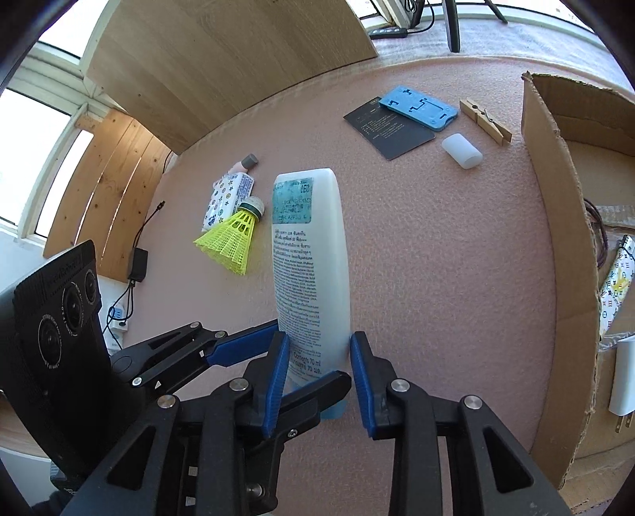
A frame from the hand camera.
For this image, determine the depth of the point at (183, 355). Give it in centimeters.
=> Around 12.3 cm.
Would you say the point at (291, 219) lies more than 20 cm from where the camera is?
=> No
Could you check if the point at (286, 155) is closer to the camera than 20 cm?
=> No
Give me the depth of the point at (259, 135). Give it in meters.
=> Somewhere near 0.312 m.
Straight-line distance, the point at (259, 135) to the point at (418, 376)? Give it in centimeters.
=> Looks like 35.6 cm.
